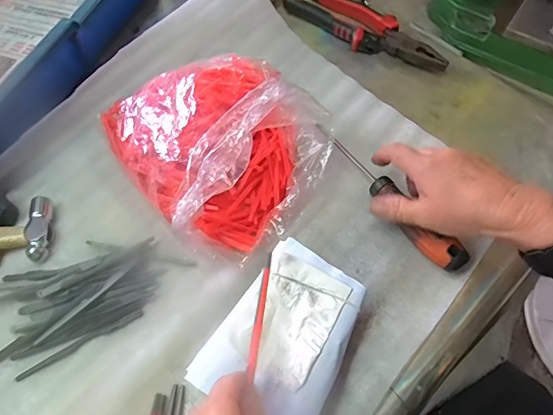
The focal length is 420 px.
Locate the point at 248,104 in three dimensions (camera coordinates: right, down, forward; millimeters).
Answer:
(-22, -82, 334)

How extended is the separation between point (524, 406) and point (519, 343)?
599mm

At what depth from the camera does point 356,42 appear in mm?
528

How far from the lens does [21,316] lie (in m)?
0.36

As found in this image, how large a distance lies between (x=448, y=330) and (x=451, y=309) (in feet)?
0.06

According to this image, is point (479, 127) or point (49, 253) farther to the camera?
point (479, 127)

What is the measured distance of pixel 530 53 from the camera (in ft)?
1.65

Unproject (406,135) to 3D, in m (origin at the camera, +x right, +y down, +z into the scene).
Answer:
(0.141, -0.078, 0.460)

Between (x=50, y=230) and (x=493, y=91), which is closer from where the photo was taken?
(x=50, y=230)

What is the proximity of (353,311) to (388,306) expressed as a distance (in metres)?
0.06

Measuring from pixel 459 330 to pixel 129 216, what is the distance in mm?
318

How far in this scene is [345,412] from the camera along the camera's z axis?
1.054 ft

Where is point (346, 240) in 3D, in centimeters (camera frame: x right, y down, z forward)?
(6.6, 3.1, 40.0)

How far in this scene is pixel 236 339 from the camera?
0.986 ft

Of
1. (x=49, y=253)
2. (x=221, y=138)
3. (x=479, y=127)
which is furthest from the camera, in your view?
(x=479, y=127)

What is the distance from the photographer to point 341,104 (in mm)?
487

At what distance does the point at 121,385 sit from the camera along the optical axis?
1.060 ft

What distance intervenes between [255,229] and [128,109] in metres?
0.18

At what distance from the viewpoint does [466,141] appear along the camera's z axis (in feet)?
1.54

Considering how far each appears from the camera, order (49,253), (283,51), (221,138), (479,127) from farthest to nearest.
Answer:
1. (283,51)
2. (479,127)
3. (49,253)
4. (221,138)

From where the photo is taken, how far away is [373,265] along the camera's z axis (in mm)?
382

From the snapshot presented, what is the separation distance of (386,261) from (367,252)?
0.02 metres

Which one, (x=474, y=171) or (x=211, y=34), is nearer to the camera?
(x=474, y=171)
